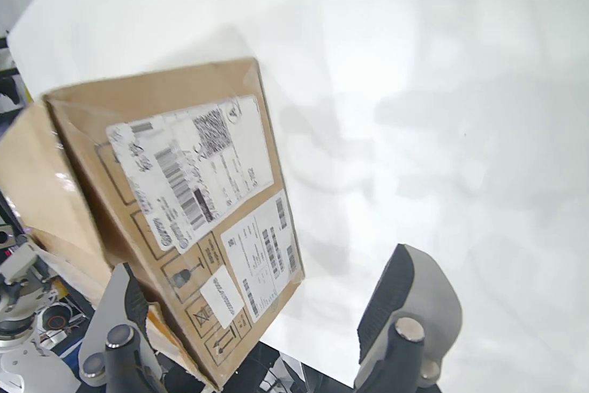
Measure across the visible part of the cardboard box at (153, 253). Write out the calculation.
Actual span ≈ 17.3 cm
Edge pixels: (115, 79), (175, 348)
Apparent span = √((175 − 115)² + (348 − 79)²) = 276 px
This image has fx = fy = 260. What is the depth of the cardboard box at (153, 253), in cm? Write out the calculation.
Depth = focal length × actual span / apparent span = 260 × 17.3 / 276 = 16.3 cm
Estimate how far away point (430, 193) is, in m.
0.189
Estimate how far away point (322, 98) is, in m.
0.196
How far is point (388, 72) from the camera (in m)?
0.164
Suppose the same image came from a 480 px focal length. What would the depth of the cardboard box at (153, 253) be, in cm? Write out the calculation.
Depth = focal length × actual span / apparent span = 480 × 17.3 / 276 = 30.1 cm
